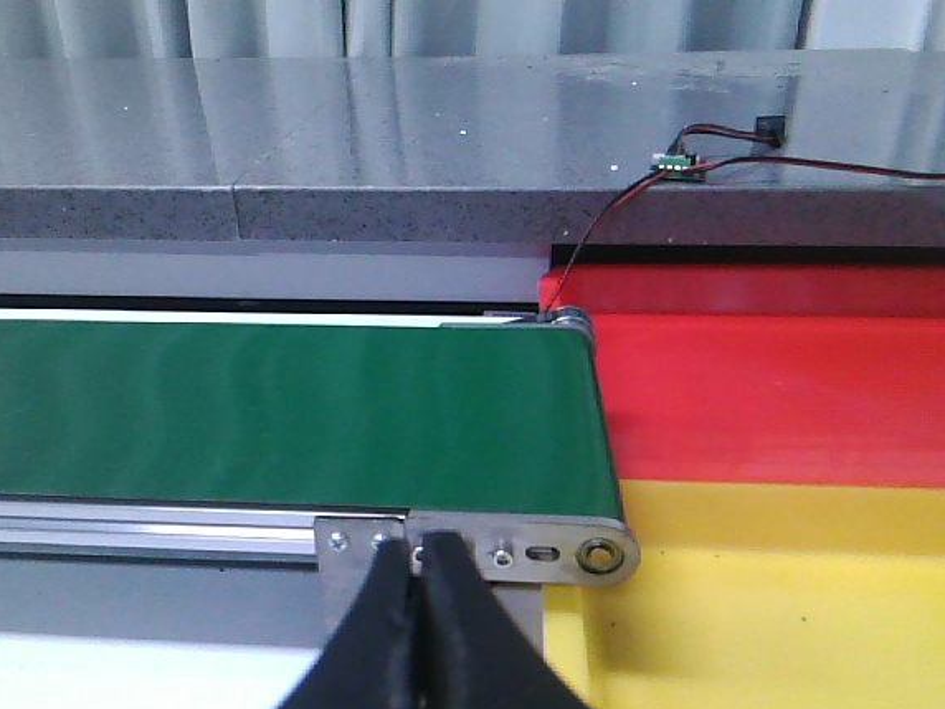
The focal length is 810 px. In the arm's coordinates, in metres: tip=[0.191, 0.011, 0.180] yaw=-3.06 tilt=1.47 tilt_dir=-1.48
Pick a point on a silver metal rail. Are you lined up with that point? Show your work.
Silver metal rail: pixel (103, 529)
Spot straight below the gripper: below the image
Offset right in the image ≈ -0.125 m
Offset up in the image ≈ 0.155 m
Image right, in the arm's axes = (cos(yaw), sin(yaw)) = (cos(-3.06), sin(-3.06)) = (-0.997, -0.082)
Image up, in the arm's axes = (-sin(yaw), cos(yaw)) = (0.082, -0.997)
Move = offset right · image right + offset up · image up = -0.125 · (-0.997, -0.082) + 0.155 · (0.082, -0.997) = (0.137, -0.144) m
New position = tip + move = (0.191, 0.011) + (0.137, -0.144) = (0.328, -0.133) m
Length of the move = √(0.137² + (-0.144)²) = 0.199 m
Lined up (within 0.02 m)? 0.199 ≥ 0.02, so no
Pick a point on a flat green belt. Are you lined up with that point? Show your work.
Flat green belt: pixel (237, 413)
Spot straight below the gripper: below the image
Offset right in the image ≈ -0.086 m
Offset up in the image ≈ 0.217 m
Image right, in the arm's axes = (cos(yaw), sin(yaw)) = (cos(-3.06), sin(-3.06)) = (-0.997, -0.082)
Image up, in the arm's axes = (-sin(yaw), cos(yaw)) = (0.082, -0.997)
Move = offset right · image right + offset up · image up = -0.086 · (-0.997, -0.082) + 0.217 · (0.082, -0.997) = (0.104, -0.209) m
New position = tip + move = (0.191, 0.011) + (0.104, -0.209) = (0.295, -0.198) m
Length of the move = √(0.104² + (-0.209)²) = 0.233 m
Lined up (within 0.02 m)? 0.233 ≥ 0.02, so no
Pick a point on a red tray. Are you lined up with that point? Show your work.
Red tray: pixel (780, 397)
Spot straight below the gripper: below the image
Offset right in the image ≈ 0.199 m
Offset up in the image ≈ 0.331 m
Image right, in the arm's axes = (cos(yaw), sin(yaw)) = (cos(-3.06), sin(-3.06)) = (-0.997, -0.082)
Image up, in the arm's axes = (-sin(yaw), cos(yaw)) = (0.082, -0.997)
Move = offset right · image right + offset up · image up = 0.199 · (-0.997, -0.082) + 0.331 · (0.082, -0.997) = (-0.171, -0.346) m
New position = tip + move = (0.191, 0.011) + (-0.171, -0.346) = (0.020, -0.335) m
Length of the move = √((-0.171)² + (-0.346)²) = 0.386 m
Lined up (within 0.02 m)? 0.386 ≥ 0.02, so no
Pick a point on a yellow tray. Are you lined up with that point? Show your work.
Yellow tray: pixel (780, 645)
Spot straight below the gripper: below the image
Offset right in the image ≈ 0.129 m
Offset up in the image ≈ 0.149 m
Image right, in the arm's axes = (cos(yaw), sin(yaw)) = (cos(-3.06), sin(-3.06)) = (-0.997, -0.082)
Image up, in the arm's axes = (-sin(yaw), cos(yaw)) = (0.082, -0.997)
Move = offset right · image right + offset up · image up = 0.129 · (-0.997, -0.082) + 0.149 · (0.082, -0.997) = (-0.116, -0.159) m
New position = tip + move = (0.191, 0.011) + (-0.116, -0.159) = (0.075, -0.148) m
Length of the move = √((-0.116)² + (-0.159)²) = 0.197 m
Lined up (within 0.02 m)? 0.197 ≥ 0.02, so no
